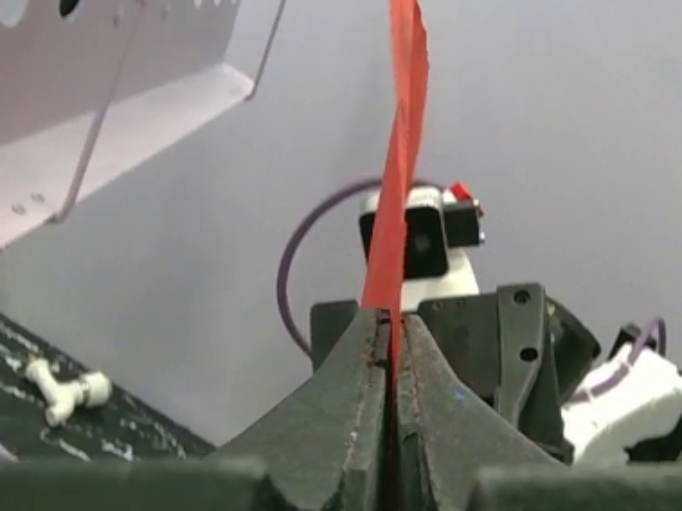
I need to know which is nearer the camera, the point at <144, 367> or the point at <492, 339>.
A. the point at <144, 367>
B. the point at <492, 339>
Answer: B.
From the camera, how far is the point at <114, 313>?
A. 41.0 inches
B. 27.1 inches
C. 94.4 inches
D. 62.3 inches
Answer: A.
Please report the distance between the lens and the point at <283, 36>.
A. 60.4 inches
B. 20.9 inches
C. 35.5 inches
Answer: C.
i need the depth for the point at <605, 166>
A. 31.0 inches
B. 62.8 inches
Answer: A.
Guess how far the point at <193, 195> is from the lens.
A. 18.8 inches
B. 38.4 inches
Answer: B.
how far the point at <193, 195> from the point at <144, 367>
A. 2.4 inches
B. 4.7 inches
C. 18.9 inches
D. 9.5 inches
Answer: D.
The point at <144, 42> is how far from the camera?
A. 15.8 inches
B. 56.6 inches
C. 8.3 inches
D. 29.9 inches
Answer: A.
